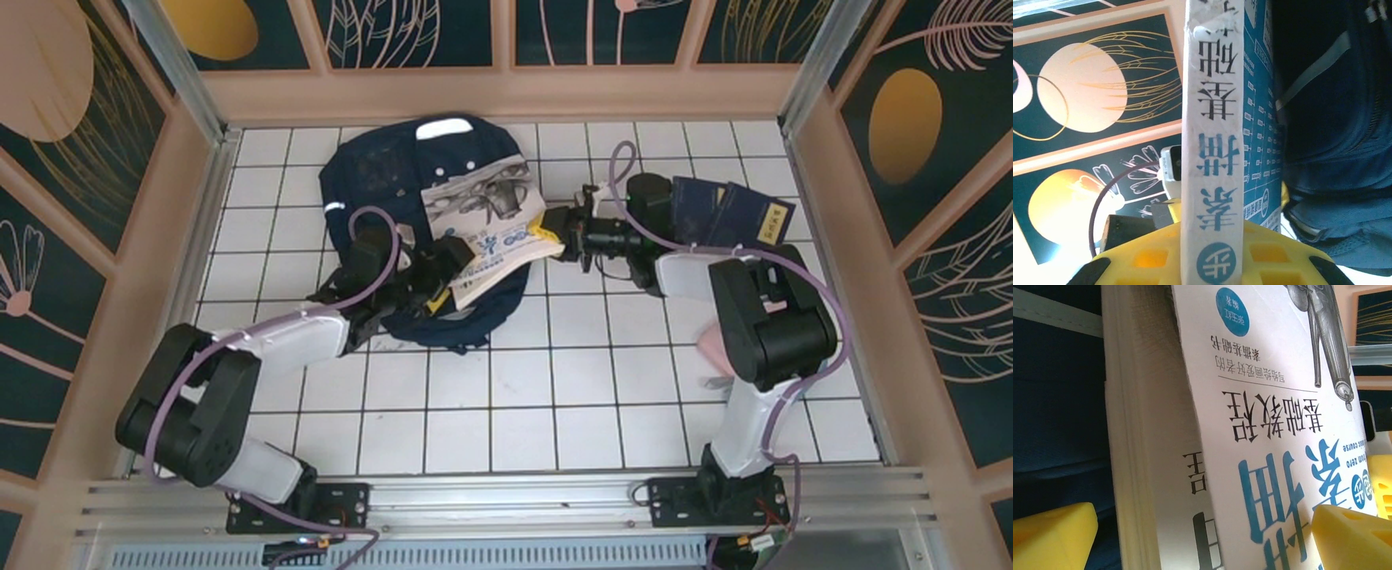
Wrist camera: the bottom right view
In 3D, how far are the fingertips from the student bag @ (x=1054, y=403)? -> About 77 millimeters
